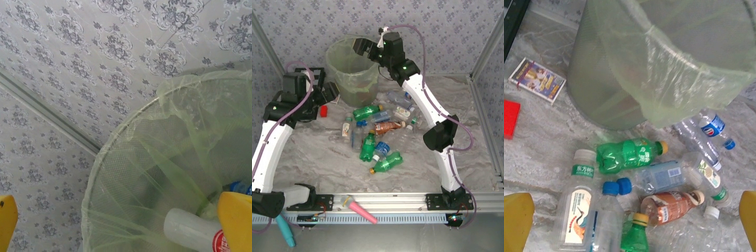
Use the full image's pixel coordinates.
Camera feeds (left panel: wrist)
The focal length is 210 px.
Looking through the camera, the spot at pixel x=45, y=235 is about 23.6 in away.
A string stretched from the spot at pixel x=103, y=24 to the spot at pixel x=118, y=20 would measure 1.1 in.
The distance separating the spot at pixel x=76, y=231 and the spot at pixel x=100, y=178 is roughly 19.0 in.
